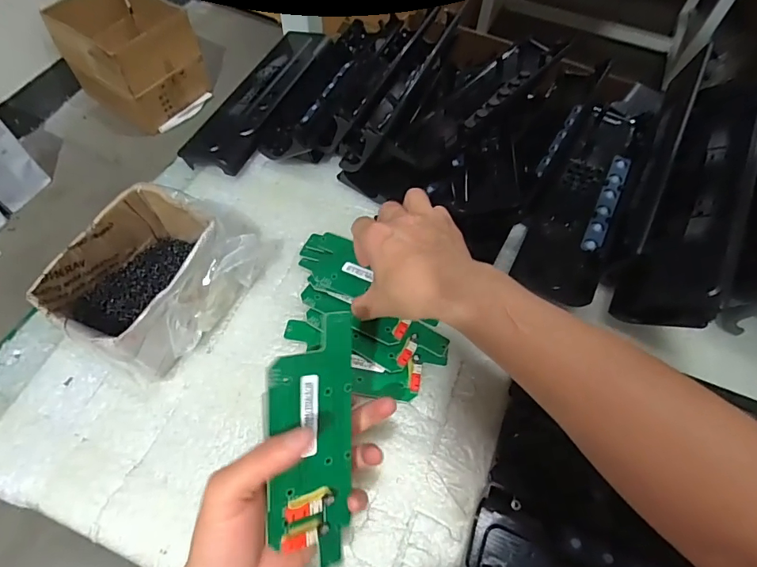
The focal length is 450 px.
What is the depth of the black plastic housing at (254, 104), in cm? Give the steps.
Edges: (322, 34), (202, 165)
Actual size ≈ 20.6 cm
Apparent size = √((322 − 202)² + (165 − 34)²) = 178 px
Distance = focal length × actual size / apparent size = 450 × 20.6 / 178 = 52.1 cm
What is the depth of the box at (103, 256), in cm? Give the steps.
Edges: (184, 197), (76, 338)
Actual size ≈ 14.2 cm
Apparent size = √((184 − 76)² + (338 − 197)²) = 178 px
Distance = focal length × actual size / apparent size = 450 × 14.2 / 178 = 35.9 cm
